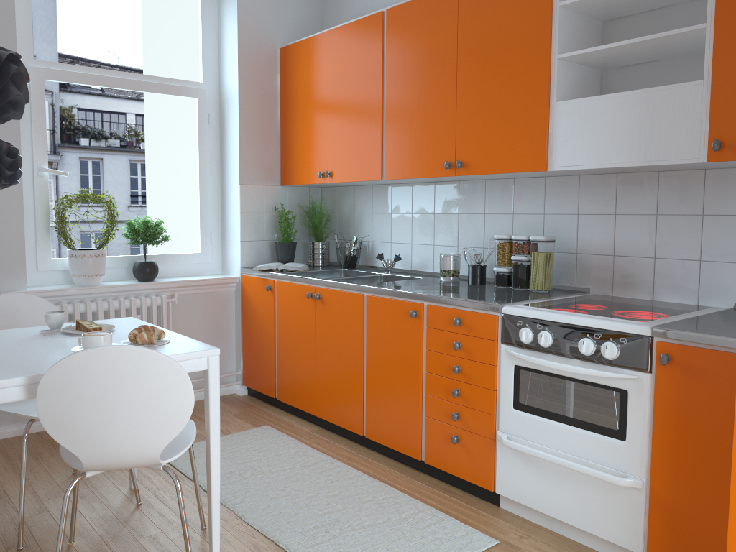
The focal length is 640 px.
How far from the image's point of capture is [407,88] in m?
3.36

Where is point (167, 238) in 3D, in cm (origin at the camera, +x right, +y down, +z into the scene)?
(-114, -19, 398)

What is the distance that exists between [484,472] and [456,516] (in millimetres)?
221

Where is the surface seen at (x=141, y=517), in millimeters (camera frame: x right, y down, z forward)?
(-838, 1008, 2579)

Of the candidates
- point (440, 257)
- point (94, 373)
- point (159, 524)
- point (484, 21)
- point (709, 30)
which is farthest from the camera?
point (440, 257)

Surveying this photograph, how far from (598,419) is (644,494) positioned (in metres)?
0.28

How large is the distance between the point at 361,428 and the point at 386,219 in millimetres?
1385

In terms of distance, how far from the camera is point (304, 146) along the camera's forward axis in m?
4.13

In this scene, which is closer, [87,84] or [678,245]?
[678,245]

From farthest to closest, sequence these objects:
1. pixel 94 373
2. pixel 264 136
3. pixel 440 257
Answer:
pixel 264 136, pixel 440 257, pixel 94 373

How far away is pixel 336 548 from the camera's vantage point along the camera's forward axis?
2338 mm

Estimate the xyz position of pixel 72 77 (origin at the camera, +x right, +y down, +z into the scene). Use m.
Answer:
(-1.62, -1.12, 3.72)

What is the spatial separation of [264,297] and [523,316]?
194cm

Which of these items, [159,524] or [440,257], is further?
[440,257]

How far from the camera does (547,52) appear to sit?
8.87 ft

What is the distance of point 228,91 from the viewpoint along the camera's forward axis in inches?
167

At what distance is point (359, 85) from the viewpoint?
12.0 feet

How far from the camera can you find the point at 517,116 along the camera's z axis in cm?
284

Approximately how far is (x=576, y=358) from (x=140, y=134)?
9.76ft

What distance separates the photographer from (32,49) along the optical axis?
3.60 m

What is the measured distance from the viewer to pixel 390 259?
407 cm

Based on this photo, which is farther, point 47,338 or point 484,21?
point 484,21

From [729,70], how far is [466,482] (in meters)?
1.91
